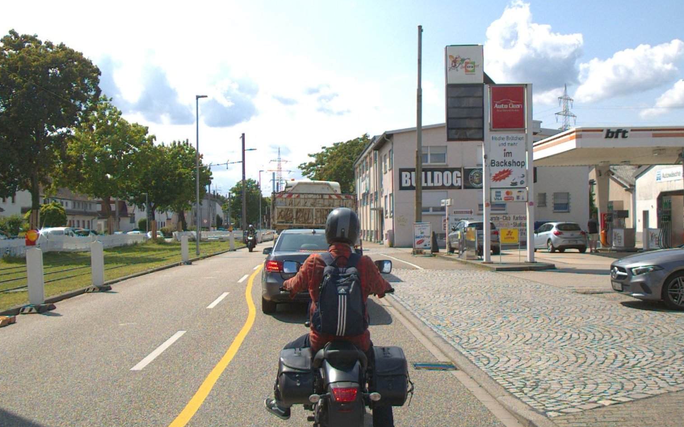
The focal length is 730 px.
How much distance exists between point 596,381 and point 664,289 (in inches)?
236

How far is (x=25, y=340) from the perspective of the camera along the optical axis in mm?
10493

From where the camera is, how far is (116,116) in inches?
2259

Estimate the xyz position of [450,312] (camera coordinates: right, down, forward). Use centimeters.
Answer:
(190, 166, 1282)

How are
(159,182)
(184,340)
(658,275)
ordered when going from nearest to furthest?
(184,340), (658,275), (159,182)

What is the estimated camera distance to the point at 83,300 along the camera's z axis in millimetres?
16250

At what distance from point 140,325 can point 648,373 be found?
25.0 ft

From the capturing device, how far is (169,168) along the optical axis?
238ft

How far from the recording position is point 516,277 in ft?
66.4

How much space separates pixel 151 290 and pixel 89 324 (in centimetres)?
639

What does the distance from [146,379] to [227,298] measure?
8134mm

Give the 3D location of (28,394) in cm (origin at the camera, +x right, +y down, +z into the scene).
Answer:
(-297, 163, 684)

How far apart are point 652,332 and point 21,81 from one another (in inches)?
1427

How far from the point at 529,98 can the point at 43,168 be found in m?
28.4

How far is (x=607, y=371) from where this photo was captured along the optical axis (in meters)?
7.53

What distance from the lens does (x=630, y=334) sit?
969 cm

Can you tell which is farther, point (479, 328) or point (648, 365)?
point (479, 328)

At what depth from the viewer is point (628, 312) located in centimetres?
1192

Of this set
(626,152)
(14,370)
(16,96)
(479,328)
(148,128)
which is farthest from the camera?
(148,128)

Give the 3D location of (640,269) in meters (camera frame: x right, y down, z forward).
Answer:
(5.17, 0.94, 12.73)

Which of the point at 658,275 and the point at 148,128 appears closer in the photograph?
the point at 658,275

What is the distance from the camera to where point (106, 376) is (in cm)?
752
